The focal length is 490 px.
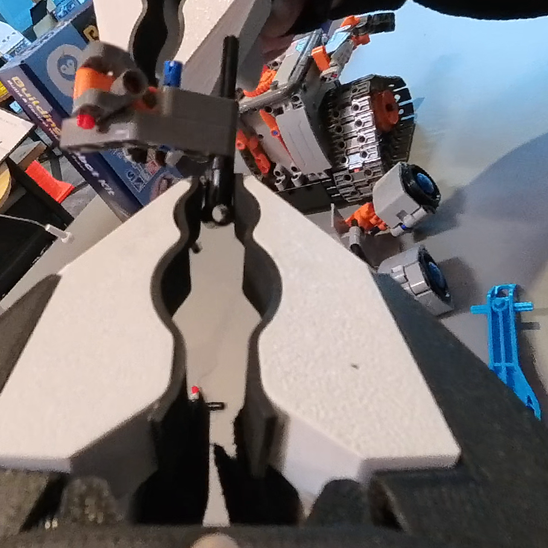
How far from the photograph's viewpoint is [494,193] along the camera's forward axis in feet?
1.11

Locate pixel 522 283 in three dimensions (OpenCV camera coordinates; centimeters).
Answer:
(13.3, 0.3, 28.6)

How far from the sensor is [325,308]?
89mm

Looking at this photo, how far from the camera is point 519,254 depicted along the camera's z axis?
0.983 ft

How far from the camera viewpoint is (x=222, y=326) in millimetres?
381

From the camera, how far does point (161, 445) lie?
73 mm

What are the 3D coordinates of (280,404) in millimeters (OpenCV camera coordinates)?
(0, 18, 72)

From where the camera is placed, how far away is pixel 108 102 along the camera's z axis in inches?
4.45

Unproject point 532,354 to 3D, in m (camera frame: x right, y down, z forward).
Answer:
(0.124, 0.037, 0.259)

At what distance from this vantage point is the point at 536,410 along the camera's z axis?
9.13 inches

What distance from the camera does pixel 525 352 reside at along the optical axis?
0.26m

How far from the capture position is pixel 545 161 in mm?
336
